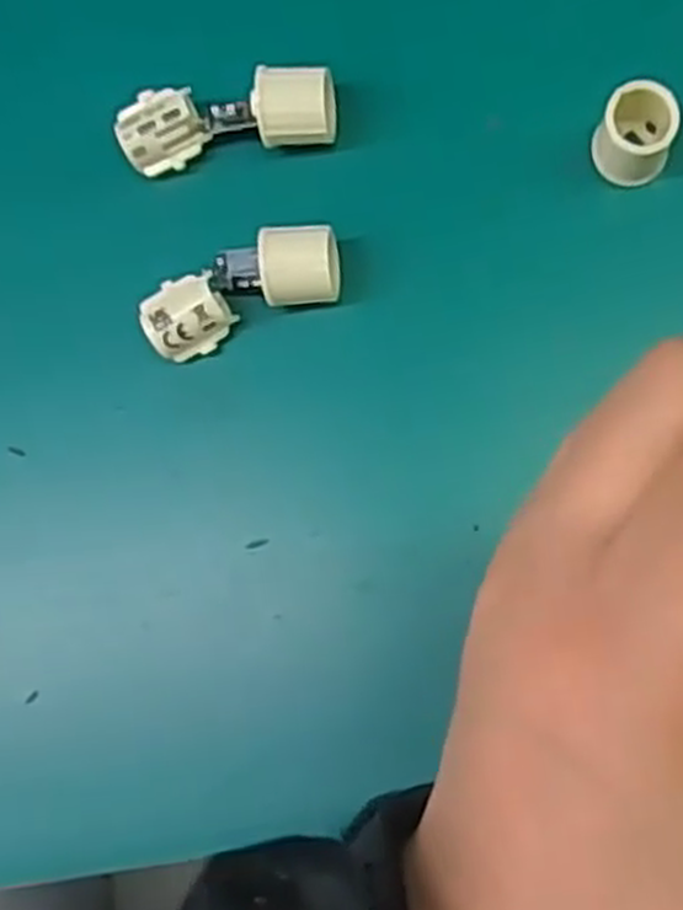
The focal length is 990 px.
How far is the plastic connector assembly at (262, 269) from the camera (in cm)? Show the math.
Opposite edges: (141, 330), (339, 249)
True size ≈ 5.8 cm
Size in the image = sqrt((339 - 141)^2 + (330 - 249)^2) = 214 px
Distance = focal length * true size / size in the image = 990 * 5.8 / 214 = 26.8 cm
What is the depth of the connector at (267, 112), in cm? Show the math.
Opposite edges: (115, 137), (336, 96)
True size ≈ 6.2 cm
Size in the image = sqrt((336 - 115)^2 + (137 - 96)^2) = 225 px
Distance = focal length * true size / size in the image = 990 * 6.2 / 225 = 27.3 cm
